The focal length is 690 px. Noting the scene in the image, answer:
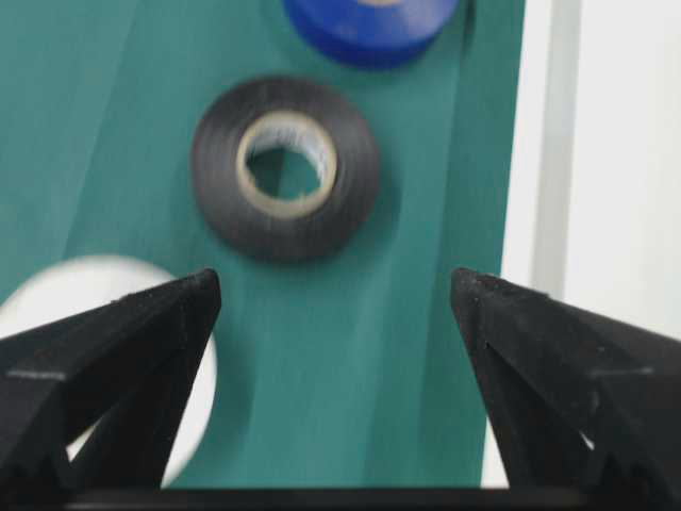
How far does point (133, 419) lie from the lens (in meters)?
0.125

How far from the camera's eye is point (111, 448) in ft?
0.389

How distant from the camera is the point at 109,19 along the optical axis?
279mm

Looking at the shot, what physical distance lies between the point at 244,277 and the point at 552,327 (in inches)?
6.78

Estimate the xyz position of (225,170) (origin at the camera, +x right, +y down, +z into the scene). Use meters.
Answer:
(-0.040, -0.035, 0.253)

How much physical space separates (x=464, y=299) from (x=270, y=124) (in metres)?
0.136

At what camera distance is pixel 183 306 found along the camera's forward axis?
0.135 metres

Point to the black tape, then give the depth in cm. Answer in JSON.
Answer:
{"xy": [284, 167], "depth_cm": 27.7}

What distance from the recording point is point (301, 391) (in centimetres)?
25.7

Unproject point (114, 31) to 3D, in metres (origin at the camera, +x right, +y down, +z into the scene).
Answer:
(-0.089, -0.094, 0.279)

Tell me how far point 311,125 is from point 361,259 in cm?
5.5

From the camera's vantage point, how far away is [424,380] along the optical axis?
26.5cm

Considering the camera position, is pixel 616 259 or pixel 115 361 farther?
pixel 616 259

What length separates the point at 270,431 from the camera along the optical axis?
0.251 metres

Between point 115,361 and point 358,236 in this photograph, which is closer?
point 115,361

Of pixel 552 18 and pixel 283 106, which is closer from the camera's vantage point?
pixel 283 106

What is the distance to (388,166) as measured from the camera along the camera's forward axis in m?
0.285

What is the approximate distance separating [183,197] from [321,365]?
0.274 ft
